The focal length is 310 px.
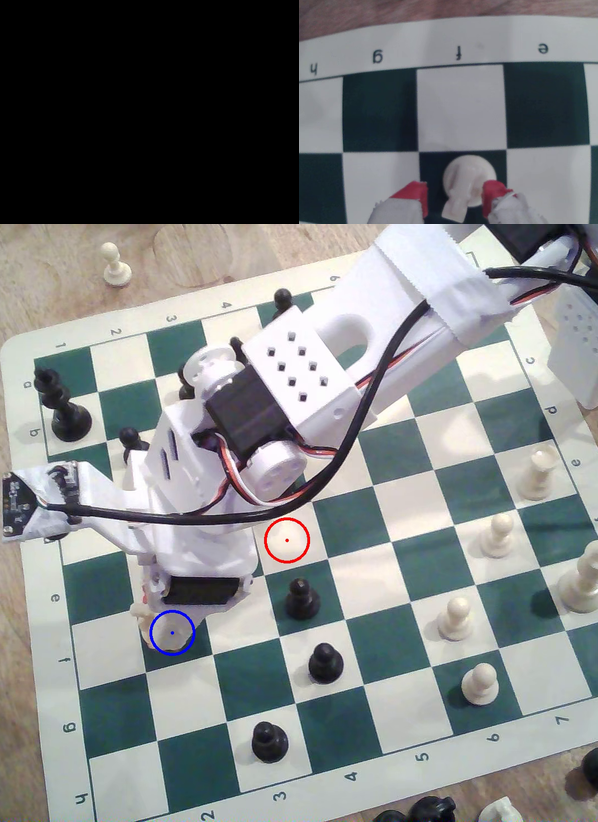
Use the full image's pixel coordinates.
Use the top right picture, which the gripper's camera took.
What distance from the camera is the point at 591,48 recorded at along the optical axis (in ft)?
0.421

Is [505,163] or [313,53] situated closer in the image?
[505,163]

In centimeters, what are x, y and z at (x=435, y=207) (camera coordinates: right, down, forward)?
(-0.6, 4.2, 13.1)

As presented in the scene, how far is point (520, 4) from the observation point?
0.136 metres

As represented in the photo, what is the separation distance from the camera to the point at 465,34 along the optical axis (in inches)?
5.42

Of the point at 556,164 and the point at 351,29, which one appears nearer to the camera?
the point at 556,164

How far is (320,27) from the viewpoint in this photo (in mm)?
151

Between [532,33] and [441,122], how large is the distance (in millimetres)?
57

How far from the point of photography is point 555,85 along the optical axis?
129 millimetres

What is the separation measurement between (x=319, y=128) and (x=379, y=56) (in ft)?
0.154

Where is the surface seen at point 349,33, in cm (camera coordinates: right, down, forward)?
(-5.0, -4.0, 14.7)

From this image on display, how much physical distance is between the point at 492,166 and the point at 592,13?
89mm

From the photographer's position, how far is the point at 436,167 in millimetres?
133

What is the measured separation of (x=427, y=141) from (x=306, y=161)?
0.066 m

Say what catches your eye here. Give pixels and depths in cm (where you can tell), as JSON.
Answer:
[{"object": "cream-white knight", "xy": [459, 183]}, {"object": "dark green square", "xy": [430, 163], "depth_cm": 13.4}]

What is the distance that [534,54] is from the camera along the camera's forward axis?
0.433 ft

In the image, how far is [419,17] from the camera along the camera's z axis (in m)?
0.143
